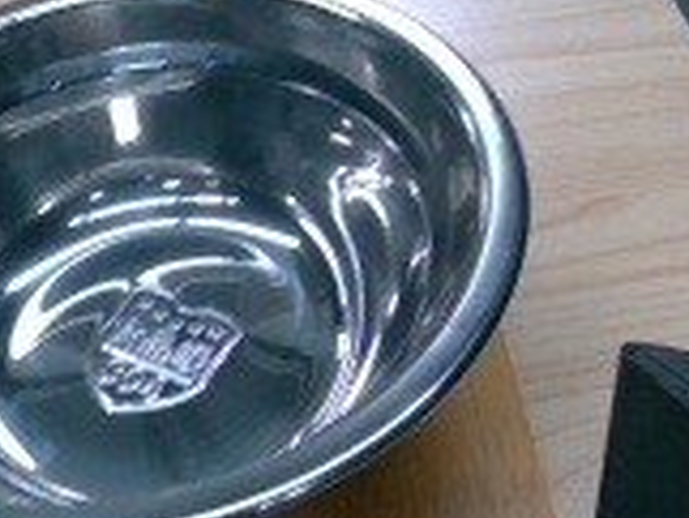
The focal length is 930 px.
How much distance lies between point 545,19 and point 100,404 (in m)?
0.165

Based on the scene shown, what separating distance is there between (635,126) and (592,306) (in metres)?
0.059

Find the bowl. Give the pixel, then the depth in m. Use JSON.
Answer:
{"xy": [139, 250], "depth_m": 0.200}

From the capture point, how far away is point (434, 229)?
17.2cm

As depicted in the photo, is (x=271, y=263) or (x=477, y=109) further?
(x=271, y=263)

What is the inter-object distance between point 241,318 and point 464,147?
0.189 ft

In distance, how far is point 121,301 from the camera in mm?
194

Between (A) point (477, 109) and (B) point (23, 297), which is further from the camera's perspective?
(B) point (23, 297)

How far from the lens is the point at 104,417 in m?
0.178

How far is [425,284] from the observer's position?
0.167 meters

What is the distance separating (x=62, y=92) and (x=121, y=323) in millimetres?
53

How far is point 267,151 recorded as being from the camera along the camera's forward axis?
0.664 ft

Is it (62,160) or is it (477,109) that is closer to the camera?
(477,109)

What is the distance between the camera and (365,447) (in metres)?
0.122

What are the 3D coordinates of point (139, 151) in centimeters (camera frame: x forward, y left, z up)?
(20.5, 4.6, 2.4)

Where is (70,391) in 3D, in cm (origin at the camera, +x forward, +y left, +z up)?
(18.1, 5.5, -2.7)

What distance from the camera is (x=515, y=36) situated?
266 mm

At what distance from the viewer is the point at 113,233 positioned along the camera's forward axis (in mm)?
201
